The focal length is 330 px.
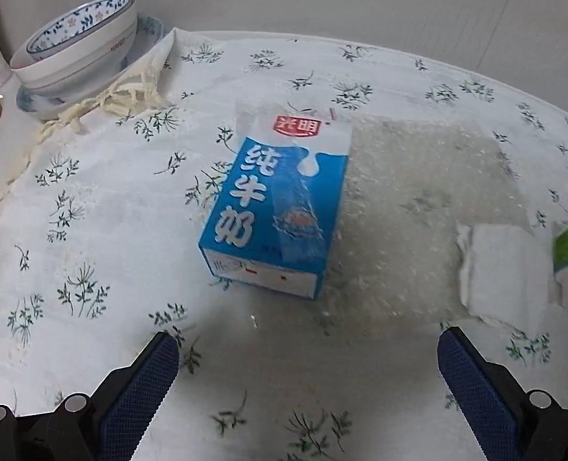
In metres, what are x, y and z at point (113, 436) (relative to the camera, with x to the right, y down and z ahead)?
(-0.044, 0.050, 0.061)

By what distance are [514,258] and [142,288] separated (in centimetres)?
24.2

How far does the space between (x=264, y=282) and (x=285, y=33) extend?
312mm

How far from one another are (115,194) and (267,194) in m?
0.136

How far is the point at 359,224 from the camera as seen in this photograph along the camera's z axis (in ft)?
0.710

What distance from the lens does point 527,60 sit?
0.281 meters

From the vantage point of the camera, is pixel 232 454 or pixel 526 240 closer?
pixel 232 454

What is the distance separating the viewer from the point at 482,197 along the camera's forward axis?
232 millimetres

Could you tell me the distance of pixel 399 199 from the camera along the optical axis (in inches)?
8.98

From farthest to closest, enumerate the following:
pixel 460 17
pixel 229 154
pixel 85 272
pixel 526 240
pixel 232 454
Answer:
pixel 460 17, pixel 229 154, pixel 85 272, pixel 526 240, pixel 232 454

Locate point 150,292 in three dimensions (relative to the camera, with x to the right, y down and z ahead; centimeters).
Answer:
(-8.6, 3.8, 19.3)

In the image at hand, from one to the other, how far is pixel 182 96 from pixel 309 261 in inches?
8.84

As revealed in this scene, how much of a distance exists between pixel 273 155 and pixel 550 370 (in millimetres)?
247

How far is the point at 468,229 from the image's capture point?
20.6 centimetres

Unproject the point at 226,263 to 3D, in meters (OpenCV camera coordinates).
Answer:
(-0.031, 0.017, 0.169)

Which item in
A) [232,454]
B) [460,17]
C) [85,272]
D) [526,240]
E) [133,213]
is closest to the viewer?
[232,454]

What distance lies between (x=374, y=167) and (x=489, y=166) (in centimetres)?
11.7

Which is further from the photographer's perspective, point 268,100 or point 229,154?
point 268,100

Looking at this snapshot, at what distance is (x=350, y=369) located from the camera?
0.563 ft

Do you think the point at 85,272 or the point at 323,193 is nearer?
the point at 323,193

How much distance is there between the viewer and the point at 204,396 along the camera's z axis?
0.536 ft

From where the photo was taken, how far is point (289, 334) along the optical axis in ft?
0.597

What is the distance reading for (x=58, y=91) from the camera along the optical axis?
24.5 cm
